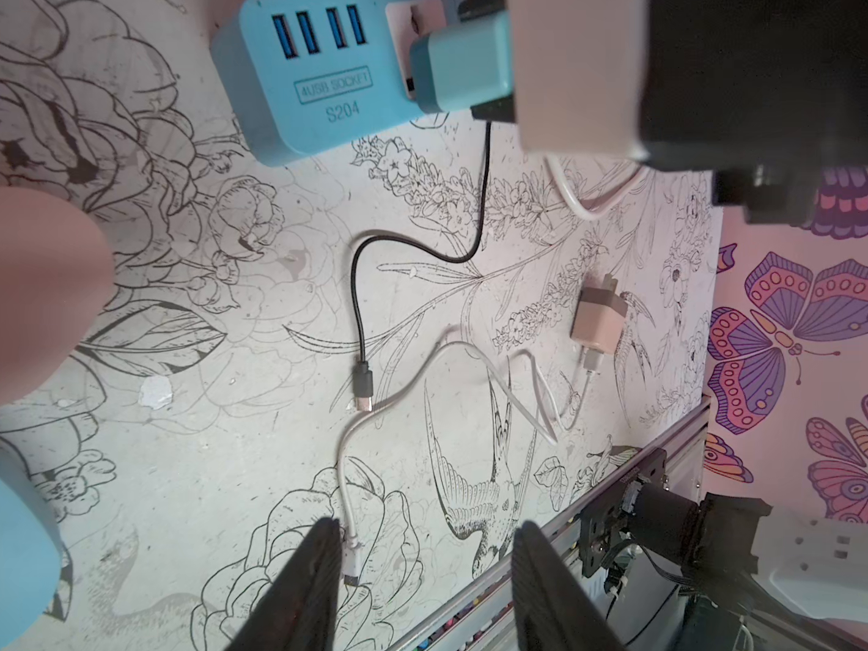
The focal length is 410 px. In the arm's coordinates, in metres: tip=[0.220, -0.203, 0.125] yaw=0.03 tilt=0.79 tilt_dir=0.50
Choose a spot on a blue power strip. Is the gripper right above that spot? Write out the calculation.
Blue power strip: at (304, 51)
Where the gripper would land: (252, 404)
Gap right in the image ~ 0.014 m
Gap up in the image ~ 0.128 m
Image right, in the arm's axes = (cos(yaw), sin(yaw)) = (cos(0.03), sin(0.03)) = (1.000, 0.030)
Image up, in the arm's axes = (-sin(yaw), cos(yaw)) = (-0.030, 1.000)
Move = gap right * image right + gap up * image up = 0.014 * (1.000, 0.030) + 0.128 * (-0.030, 1.000) = (0.010, 0.128) m
Target = tip + move = (0.220, -0.203) + (0.010, 0.128) = (0.230, -0.075) m
Length of the move = sqrt(0.010**2 + 0.128**2) = 0.128 m
Lined up (within 0.02 m)? 0.128 >= 0.02, so no
